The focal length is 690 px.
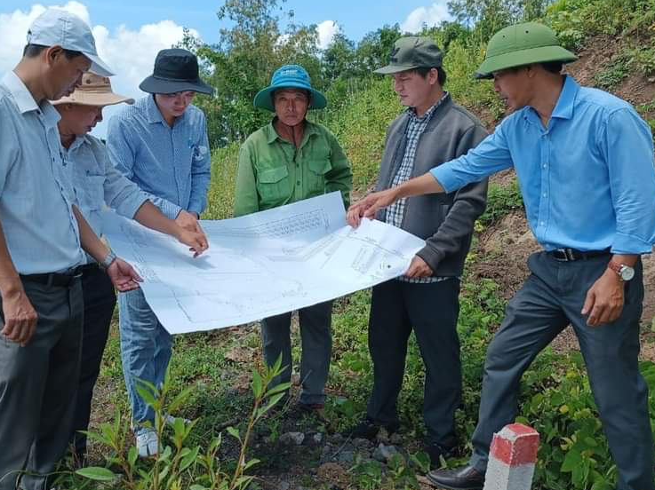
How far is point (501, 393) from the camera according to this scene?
9.88ft

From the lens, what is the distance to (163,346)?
12.1 feet

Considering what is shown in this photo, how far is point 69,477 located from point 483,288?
149 inches

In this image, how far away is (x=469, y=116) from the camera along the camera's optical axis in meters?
3.45

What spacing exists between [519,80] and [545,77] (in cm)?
9

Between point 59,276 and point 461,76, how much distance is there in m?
9.56

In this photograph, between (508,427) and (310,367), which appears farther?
(310,367)

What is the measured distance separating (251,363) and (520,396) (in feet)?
6.16

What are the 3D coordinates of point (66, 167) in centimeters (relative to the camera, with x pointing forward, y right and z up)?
(251, -97, 29)

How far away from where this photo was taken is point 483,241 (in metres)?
6.60

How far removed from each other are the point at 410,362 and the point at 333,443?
883mm

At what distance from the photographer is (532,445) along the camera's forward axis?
2.78 metres

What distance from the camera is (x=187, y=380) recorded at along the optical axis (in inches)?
182

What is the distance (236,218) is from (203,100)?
1788 cm

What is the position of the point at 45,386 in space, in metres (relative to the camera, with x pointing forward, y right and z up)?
(2.56, -1.06, -0.53)

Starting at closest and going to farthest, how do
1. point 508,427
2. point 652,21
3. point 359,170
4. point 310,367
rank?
point 508,427 → point 310,367 → point 652,21 → point 359,170

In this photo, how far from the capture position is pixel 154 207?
326 cm

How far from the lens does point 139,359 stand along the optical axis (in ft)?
11.8

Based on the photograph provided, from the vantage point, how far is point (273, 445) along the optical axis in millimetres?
3711

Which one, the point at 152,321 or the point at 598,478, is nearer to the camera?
the point at 598,478

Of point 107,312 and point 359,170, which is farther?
point 359,170

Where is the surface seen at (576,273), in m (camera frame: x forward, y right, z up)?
(2.74, 0.95, -0.11)

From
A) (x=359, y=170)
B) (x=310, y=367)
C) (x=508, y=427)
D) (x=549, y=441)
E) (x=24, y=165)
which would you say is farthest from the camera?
(x=359, y=170)
